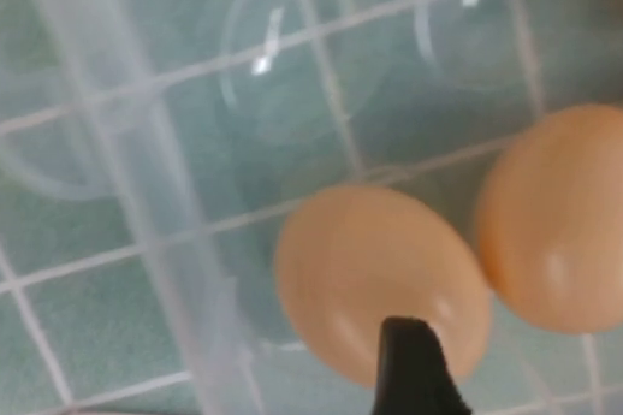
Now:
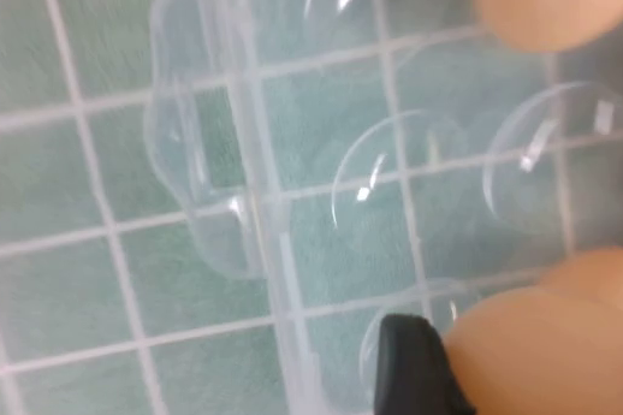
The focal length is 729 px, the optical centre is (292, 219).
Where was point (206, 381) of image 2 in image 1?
[102, 321]
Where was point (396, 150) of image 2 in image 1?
[299, 1]
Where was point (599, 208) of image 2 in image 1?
[571, 50]
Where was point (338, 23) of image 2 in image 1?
out of view
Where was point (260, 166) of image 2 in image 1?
[125, 41]
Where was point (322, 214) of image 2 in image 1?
[215, 97]
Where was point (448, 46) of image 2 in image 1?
out of view
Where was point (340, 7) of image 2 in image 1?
out of view
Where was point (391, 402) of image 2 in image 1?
on the gripper
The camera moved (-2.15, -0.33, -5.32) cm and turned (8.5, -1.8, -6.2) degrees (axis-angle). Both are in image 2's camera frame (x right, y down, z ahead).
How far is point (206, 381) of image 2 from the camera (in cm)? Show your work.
In image 1: (102, 321)
Lens distortion: small
Corrected for the turn = (102, 321) rotated by (-8.5, 1.8, 6.2) degrees = (105, 412)
Disparity in x = 105 - 206 = -101 px
Pixels from centre = 105 - 292 = -187 px
Depth = (focal length · move right - pixels from centre · move ahead) / disparity = (729 · (-2.15) - (-187) · (-5.32)) / (-101) = (-1567.35 - 994.84) / (-101) = -2562.19 / (-101) = 25.4 cm
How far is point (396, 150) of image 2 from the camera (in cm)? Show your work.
In image 1: (299, 1)
Lens distortion: small
Corrected for the turn = (299, 1) rotated by (-8.5, 1.8, 6.2) degrees = (338, 117)
Disparity in x = 338 - 396 = -58 px
Pixels from centre = 338 - 292 = 46 px
Depth = (focal length · move right - pixels from centre · move ahead) / disparity = (729 · (-2.15) - 46 · (-5.32)) / (-58) = (-1567.35 - (-244.72)) / (-58) = -1322.63 / (-58) = 22.8 cm
